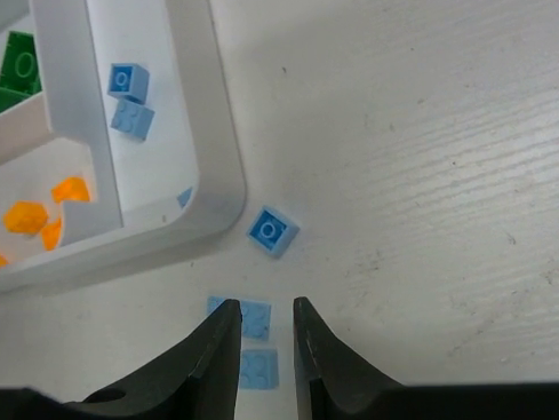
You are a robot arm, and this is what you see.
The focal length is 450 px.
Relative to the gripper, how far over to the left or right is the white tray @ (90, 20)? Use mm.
Left: 100mm
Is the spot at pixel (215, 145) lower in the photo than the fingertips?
No
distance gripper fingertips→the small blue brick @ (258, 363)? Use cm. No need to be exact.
Around 5cm
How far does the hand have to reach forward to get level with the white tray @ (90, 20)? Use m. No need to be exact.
Around 0.18m
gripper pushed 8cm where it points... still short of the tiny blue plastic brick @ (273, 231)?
No
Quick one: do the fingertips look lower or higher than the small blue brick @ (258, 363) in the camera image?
Higher
